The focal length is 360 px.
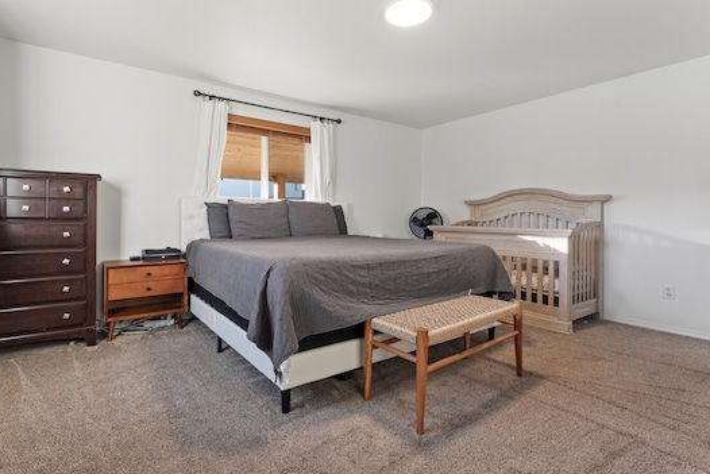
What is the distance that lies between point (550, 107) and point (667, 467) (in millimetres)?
3491

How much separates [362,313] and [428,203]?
365cm

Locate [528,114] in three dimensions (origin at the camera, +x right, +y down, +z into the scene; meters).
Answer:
(1.91, -1.37, 4.15)

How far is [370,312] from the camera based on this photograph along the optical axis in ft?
6.35

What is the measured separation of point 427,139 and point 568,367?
369 centimetres

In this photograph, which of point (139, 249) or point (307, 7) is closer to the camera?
point (307, 7)

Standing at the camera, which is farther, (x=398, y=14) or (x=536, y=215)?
(x=536, y=215)

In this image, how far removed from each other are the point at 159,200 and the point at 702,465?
3727mm

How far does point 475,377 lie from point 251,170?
290 cm

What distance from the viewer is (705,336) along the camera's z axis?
3.08 m

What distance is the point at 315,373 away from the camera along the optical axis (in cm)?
180

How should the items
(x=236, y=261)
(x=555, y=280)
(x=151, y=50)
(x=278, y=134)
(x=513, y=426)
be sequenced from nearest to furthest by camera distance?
(x=513, y=426), (x=236, y=261), (x=151, y=50), (x=555, y=280), (x=278, y=134)

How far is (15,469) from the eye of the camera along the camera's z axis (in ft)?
4.17

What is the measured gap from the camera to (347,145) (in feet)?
14.9

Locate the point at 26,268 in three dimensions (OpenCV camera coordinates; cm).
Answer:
(-217, 20, 227)

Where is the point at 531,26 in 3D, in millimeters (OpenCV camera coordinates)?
(1178, -1420, 2512)

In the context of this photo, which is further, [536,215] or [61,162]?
[536,215]

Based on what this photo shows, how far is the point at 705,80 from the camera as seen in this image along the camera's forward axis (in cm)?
307

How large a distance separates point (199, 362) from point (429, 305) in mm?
1513

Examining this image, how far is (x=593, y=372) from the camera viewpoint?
2.31m

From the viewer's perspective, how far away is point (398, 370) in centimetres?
225

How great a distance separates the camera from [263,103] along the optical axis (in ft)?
12.5

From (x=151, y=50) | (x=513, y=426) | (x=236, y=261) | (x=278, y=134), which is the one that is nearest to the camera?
(x=513, y=426)
